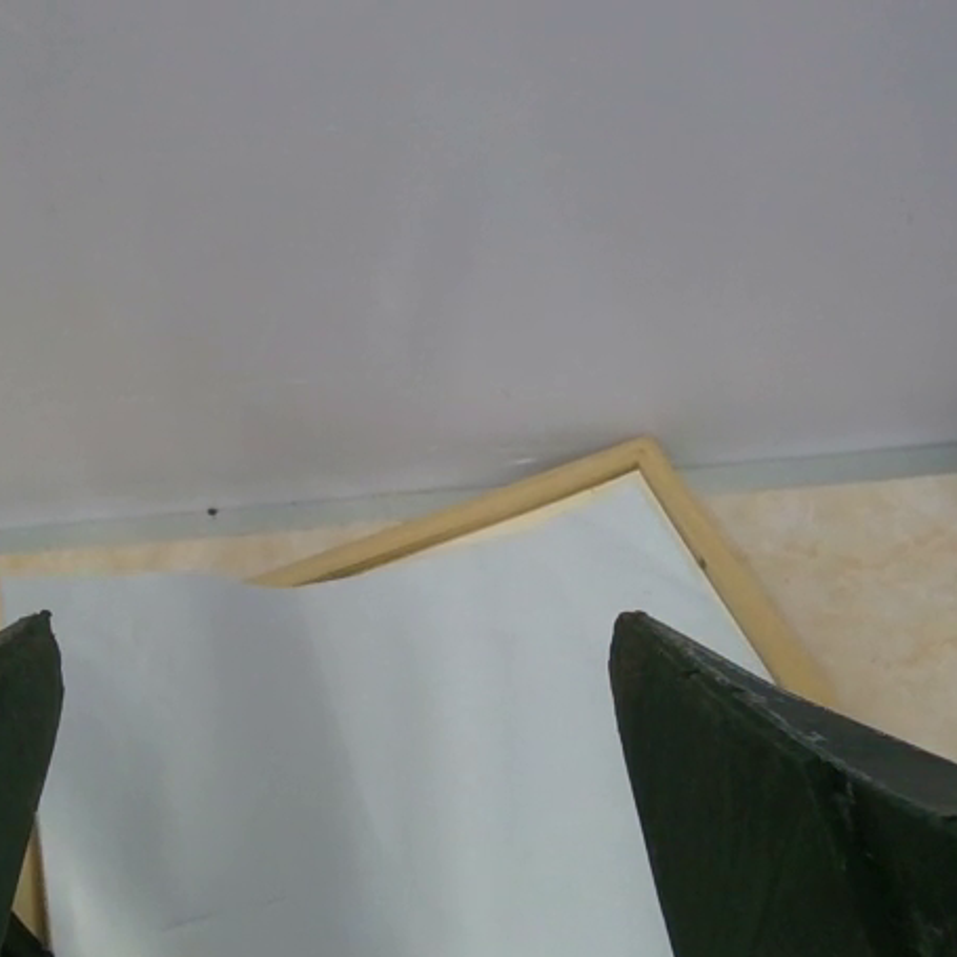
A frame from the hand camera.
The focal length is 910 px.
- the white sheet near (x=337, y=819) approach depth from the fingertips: 9.2 cm
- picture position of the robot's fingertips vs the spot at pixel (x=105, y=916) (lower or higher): higher
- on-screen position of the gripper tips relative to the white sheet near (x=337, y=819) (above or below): above
